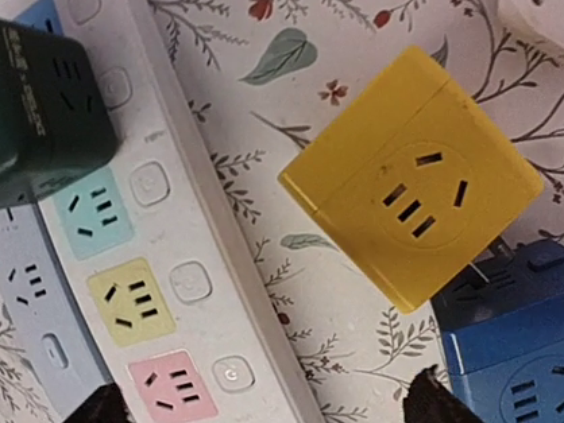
Question: Tearing strips off a print of this image starting at its bottom, which of the dark blue cube at (526, 336) or the plug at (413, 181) is torn away first?
Options: the plug | the dark blue cube
Answer: the dark blue cube

Question: If the image were rotated a full 360 degrees, which side would the plug be on, left or right?
Options: left | right
Answer: right

Question: To get the plug more centred, should the arm rotate the camera a bit left?
Options: no | yes
Answer: no

Question: If you push the dark blue cube at (526, 336) toward the centre of the photo, on which side of it are you, left or right?
Options: left | right
Answer: right

Question: Scanning the photo from top to bottom, do you reach the plug before the dark blue cube at (526, 336)?
Options: no | yes
Answer: yes

